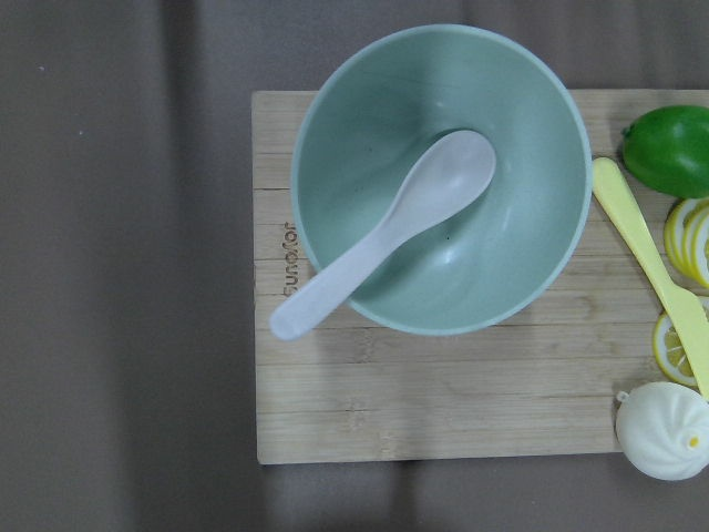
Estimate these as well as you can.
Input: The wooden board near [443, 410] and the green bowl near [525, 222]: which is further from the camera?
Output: wooden board
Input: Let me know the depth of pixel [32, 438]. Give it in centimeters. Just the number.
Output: 33.3
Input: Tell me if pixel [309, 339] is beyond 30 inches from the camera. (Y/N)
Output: N
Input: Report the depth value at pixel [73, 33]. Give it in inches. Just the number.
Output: 13.3
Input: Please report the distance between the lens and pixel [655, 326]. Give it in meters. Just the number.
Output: 0.338
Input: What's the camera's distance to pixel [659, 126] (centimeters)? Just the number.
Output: 30.2
